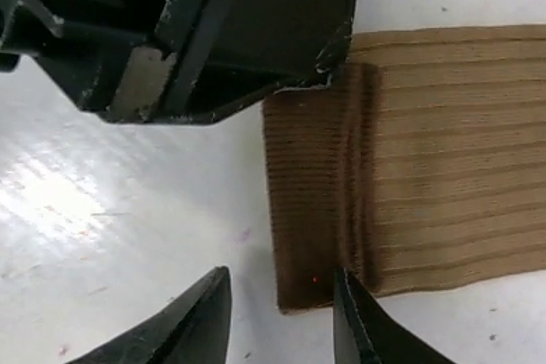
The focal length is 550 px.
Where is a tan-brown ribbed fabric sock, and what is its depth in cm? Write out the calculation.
Location: (465, 155)
Edges: (495, 28), (517, 272)
Span in the image = sqrt((517 - 495)**2 + (272 - 28)**2) = 245 px
Physical span ~ 7.6 cm
Distance from the camera = focal length * physical span / span in the image = 550 * 7.6 / 245 = 17.1 cm
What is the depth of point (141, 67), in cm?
6.5
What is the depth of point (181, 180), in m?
0.163
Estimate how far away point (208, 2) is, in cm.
6.9
